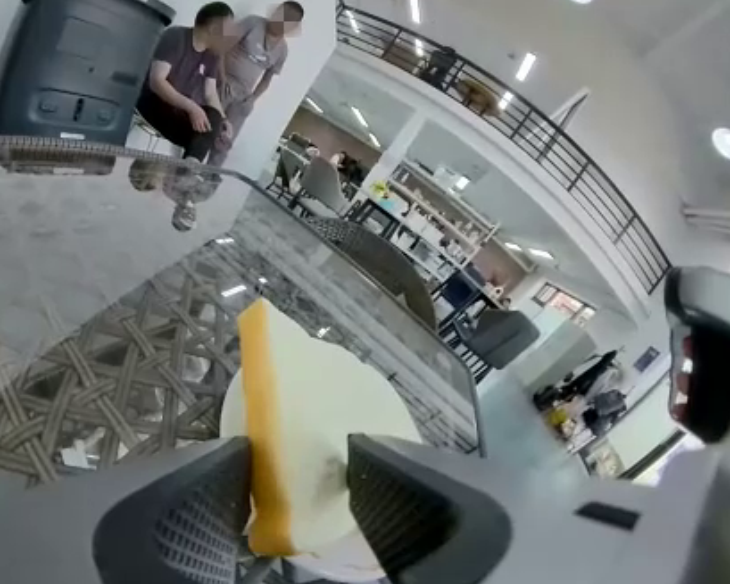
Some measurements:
Can you tell how far point (136, 84) is from the camera? Answer: 2.1 feet.
Can you tell how far point (315, 133) is from the camera? Answer: 22.3 feet.
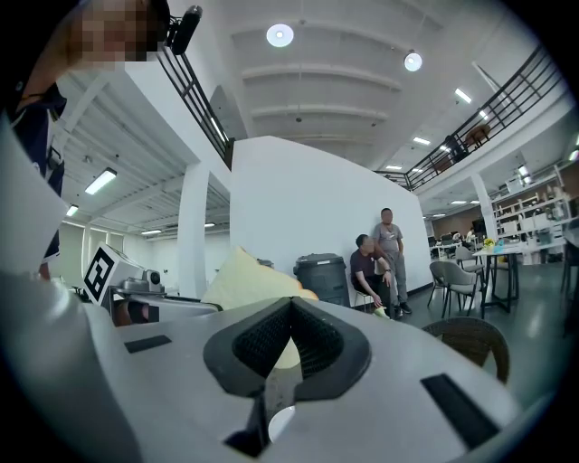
Can you tell how far point (237, 183) is from the camera? Answer: 7.9 feet.
Can you tell how far point (252, 243) is from the camera? Answer: 7.1 feet.
